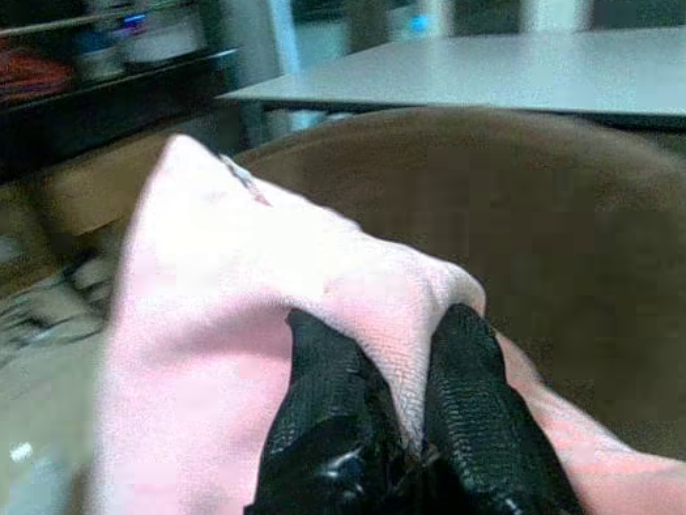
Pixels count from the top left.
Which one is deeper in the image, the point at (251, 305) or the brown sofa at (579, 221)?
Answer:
the brown sofa at (579, 221)
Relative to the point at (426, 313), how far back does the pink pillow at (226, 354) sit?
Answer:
about 3.6 centimeters
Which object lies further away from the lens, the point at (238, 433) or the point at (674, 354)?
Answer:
the point at (674, 354)
